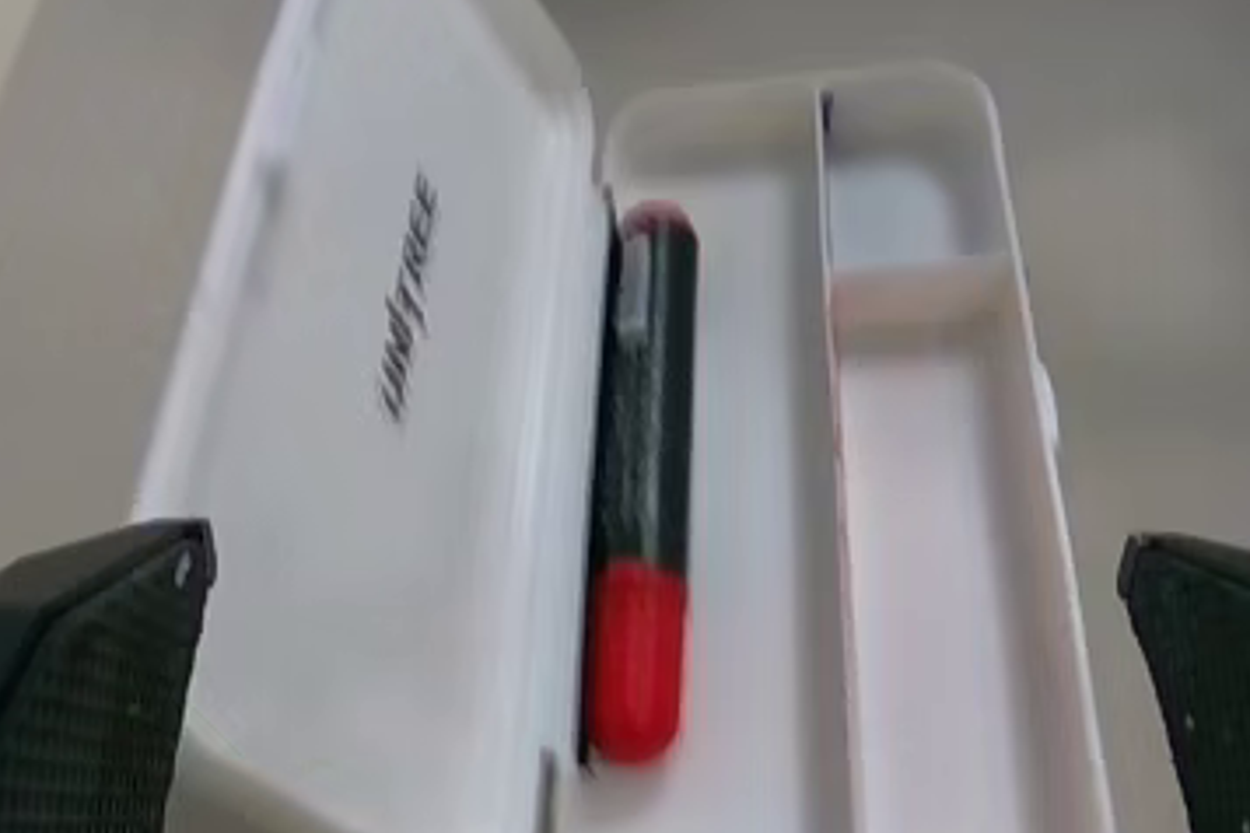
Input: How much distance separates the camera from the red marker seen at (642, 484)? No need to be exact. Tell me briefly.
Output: Looks like 0.24 m.
